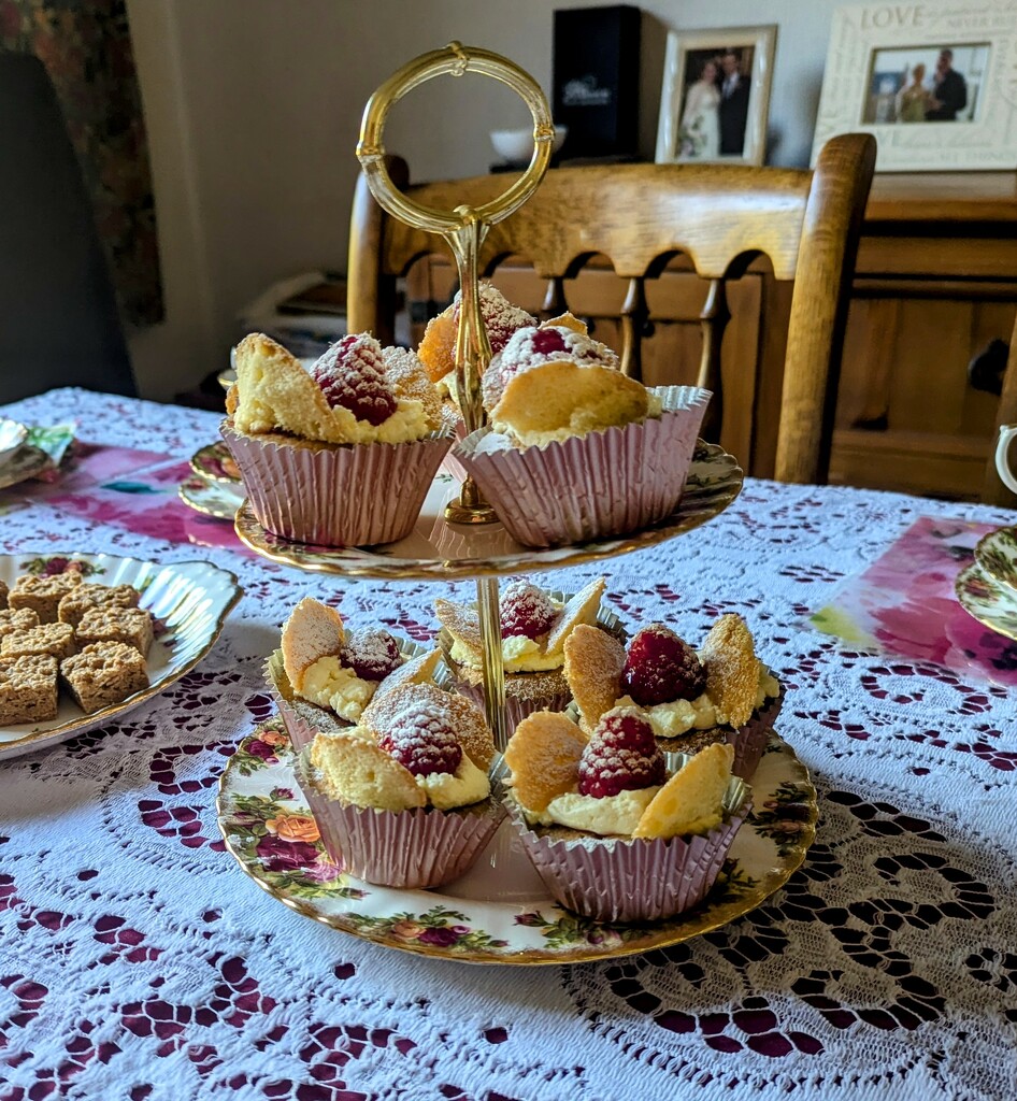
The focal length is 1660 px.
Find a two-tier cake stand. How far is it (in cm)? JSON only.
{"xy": [490, 552], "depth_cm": 59.7}
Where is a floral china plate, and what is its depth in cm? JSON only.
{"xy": [499, 873], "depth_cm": 60.7}
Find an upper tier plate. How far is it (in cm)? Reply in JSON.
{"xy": [496, 541], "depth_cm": 61.3}
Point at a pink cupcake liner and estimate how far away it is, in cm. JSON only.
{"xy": [591, 474], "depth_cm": 57.9}
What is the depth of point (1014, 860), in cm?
62.6
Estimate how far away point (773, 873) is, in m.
0.59
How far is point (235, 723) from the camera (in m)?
0.74
